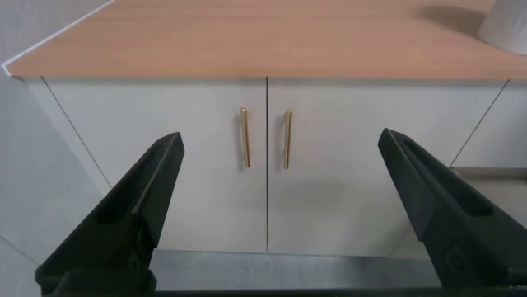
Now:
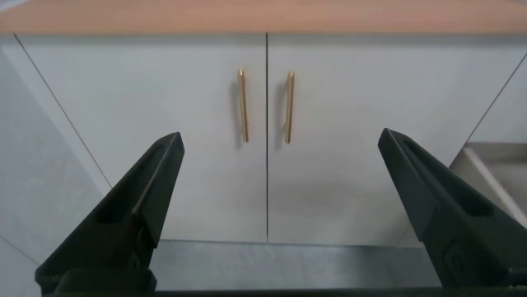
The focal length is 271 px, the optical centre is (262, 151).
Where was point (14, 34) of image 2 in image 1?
[41, 76]
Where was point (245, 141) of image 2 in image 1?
[247, 166]
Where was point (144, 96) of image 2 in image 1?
[155, 126]
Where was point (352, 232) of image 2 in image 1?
[347, 244]
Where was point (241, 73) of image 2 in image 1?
[244, 110]
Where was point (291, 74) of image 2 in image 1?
[289, 111]
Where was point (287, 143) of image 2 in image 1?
[286, 168]
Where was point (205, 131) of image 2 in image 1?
[210, 156]
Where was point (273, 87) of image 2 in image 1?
[273, 119]
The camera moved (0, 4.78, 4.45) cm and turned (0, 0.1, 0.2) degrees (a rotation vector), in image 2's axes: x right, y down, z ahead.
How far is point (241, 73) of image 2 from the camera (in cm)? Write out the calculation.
In image 1: (244, 110)
Lens distortion: small
With the camera's turn undone = (244, 110) rotated by (0, -0.1, -0.2) degrees = (243, 110)
Shift in y = 110 - 73 = 37 px
Pixels from centre = 110 - 151 = -41 px
Depth = (focal length × move down - pixels from centre × move ahead) / shift = (271 × 4.78 - (-41) × 4.45) / 37 = (1295.38 - (-182.45)) / 37 = 1477.83 / 37 = 39.9 cm
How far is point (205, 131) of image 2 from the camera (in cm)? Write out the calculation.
In image 1: (210, 156)
Lens distortion: small
With the camera's turn undone = (210, 156) rotated by (0, -0.1, -0.2) degrees = (210, 156)
Shift in y = 156 - 131 = 25 px
Pixels from centre = 156 - 151 = 5 px
Depth = (focal length × move down - pixels from centre × move ahead) / shift = (271 × 4.78 - 5 × 4.45) / 25 = (1295.38 - 22.25) / 25 = 1273.13 / 25 = 50.9 cm
